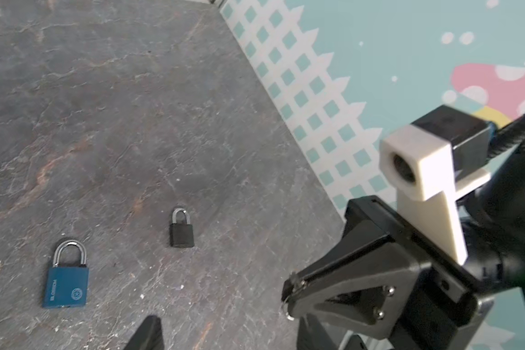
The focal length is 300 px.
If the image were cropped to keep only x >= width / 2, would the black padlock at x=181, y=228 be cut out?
Yes.
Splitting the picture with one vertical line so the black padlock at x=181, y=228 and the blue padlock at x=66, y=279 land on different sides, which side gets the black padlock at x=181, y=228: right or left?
Right.
